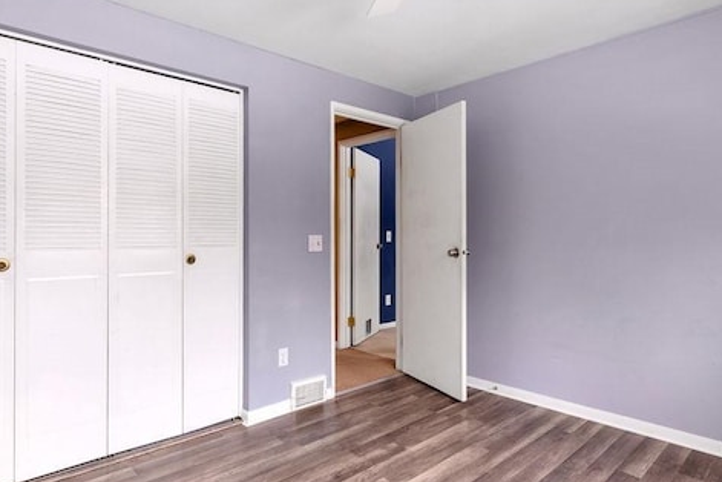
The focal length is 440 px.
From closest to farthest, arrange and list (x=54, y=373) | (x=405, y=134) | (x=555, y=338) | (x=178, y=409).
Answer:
(x=54, y=373)
(x=178, y=409)
(x=555, y=338)
(x=405, y=134)

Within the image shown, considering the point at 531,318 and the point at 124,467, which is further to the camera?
the point at 531,318

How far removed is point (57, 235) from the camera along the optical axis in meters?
2.03

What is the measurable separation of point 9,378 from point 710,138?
353 centimetres

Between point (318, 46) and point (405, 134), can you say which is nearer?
point (318, 46)

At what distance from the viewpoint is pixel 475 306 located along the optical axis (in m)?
3.30

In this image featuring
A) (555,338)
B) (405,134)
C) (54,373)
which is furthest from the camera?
(405,134)

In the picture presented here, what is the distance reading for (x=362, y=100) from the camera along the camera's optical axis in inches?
128

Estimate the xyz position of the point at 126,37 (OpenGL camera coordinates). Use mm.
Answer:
(-1178, 1019, -2174)

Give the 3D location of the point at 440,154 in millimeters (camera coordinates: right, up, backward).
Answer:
(559, 612, -3100)

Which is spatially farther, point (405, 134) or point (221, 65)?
point (405, 134)

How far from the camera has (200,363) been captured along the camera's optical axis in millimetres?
2512

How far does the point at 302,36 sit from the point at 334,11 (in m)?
0.34

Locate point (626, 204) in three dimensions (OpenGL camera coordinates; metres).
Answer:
(1.53, 0.21, -2.56)

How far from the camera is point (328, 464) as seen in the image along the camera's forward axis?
7.13 ft

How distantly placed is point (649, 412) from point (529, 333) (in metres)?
0.76

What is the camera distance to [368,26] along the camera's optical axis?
2414 millimetres

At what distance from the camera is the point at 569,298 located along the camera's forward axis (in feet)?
9.18

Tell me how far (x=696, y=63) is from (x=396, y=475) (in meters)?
2.59

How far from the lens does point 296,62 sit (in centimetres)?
285

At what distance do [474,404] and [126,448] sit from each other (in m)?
2.09

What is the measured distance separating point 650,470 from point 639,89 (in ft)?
6.54

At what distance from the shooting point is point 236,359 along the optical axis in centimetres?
267
